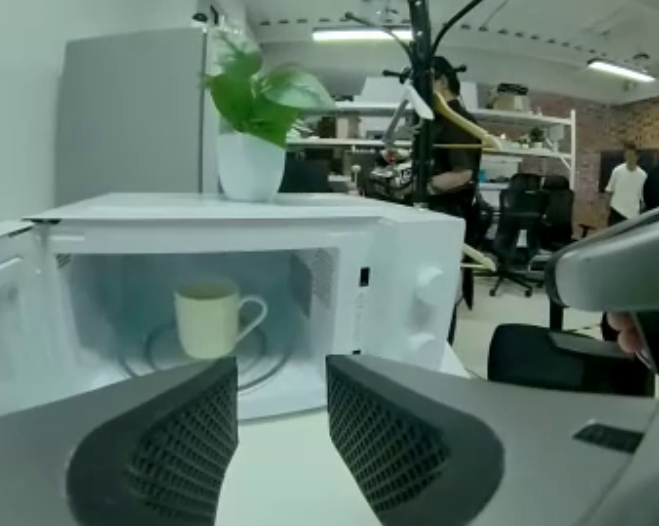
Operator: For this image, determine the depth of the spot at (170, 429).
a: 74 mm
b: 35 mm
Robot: a
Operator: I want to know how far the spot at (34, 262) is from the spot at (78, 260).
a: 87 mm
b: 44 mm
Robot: a
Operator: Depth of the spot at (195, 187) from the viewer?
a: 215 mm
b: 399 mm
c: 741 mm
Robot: c
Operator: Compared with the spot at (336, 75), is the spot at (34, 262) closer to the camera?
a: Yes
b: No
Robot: a
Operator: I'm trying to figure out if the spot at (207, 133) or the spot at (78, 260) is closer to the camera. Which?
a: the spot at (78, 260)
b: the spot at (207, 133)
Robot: a
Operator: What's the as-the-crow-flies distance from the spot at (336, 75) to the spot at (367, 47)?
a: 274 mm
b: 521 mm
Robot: b
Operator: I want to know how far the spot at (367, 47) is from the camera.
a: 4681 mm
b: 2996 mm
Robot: b
